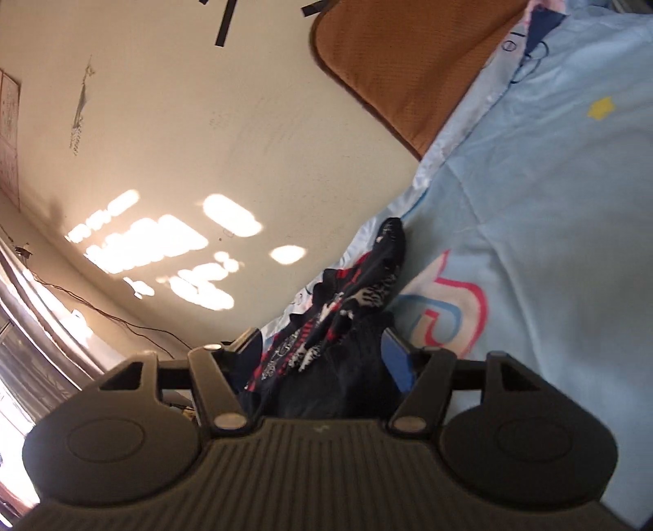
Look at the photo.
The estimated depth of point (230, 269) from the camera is 65 centimetres.
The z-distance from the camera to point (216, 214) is 57 centimetres.
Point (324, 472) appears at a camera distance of 4 centimetres.
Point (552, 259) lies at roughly 13 centimetres from the camera.
